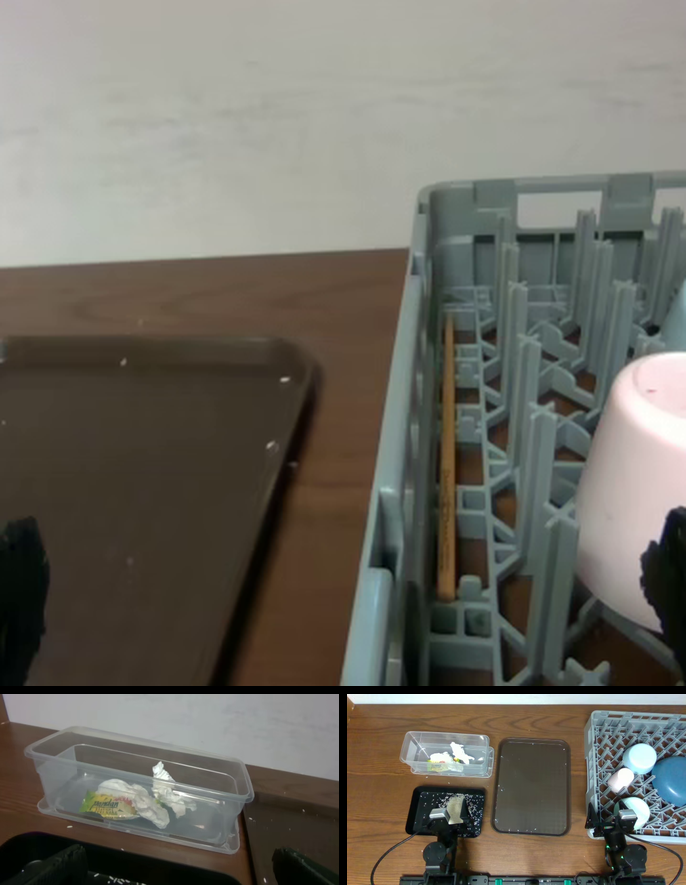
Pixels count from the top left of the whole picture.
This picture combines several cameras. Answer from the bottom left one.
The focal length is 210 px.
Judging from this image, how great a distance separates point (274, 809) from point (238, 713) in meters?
0.279

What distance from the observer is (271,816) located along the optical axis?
40.1 cm

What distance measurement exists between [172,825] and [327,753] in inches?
21.32

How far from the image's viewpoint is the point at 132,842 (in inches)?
12.26

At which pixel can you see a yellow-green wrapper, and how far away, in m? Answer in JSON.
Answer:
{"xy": [105, 804], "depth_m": 0.316}

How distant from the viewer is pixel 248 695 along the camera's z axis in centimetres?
51.7

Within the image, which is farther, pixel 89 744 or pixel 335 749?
pixel 335 749

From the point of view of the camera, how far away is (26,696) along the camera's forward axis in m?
0.595

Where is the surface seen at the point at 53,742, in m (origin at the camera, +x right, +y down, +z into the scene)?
(-0.182, -0.075, 0.332)

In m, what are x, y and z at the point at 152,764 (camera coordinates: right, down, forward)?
(-0.031, -0.048, 0.394)

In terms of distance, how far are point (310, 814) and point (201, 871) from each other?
32.2cm

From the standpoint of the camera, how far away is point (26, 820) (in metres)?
0.324

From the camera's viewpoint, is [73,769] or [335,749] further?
[335,749]

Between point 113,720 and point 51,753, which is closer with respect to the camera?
point 51,753

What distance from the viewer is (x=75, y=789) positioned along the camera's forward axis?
309 millimetres

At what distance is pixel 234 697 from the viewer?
52.4cm

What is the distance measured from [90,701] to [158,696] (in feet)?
0.635

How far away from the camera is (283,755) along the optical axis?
0.588 m
